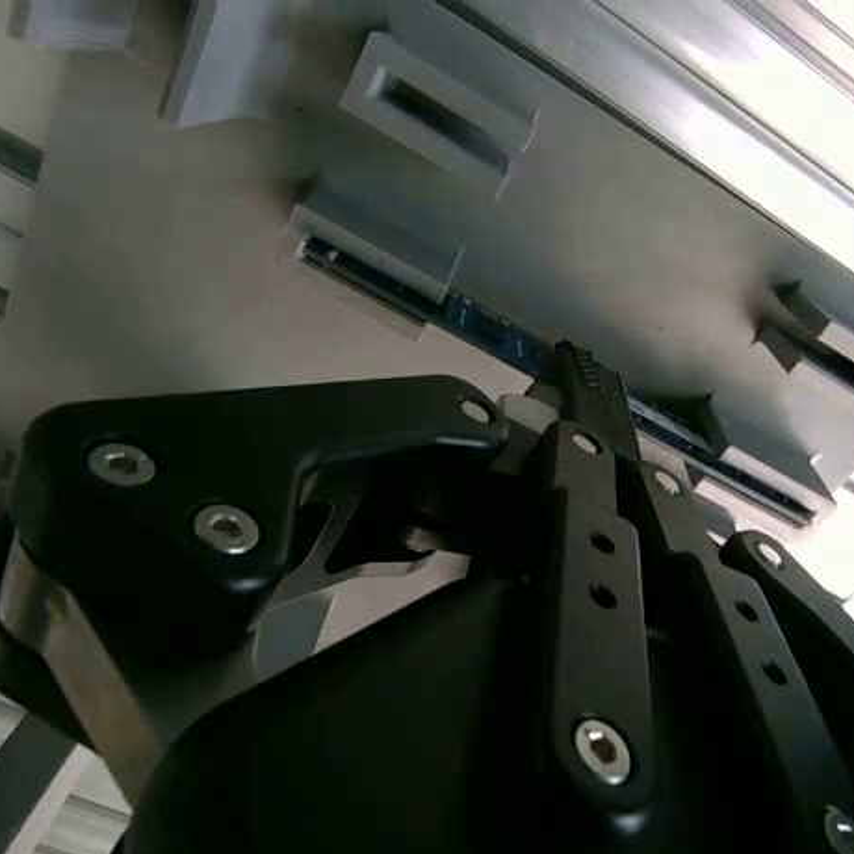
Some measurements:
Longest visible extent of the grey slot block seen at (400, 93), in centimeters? approx. 3.4 cm
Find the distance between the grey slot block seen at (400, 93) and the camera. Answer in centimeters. approx. 14.3 cm
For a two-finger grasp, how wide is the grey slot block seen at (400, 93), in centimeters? approx. 1.5 cm
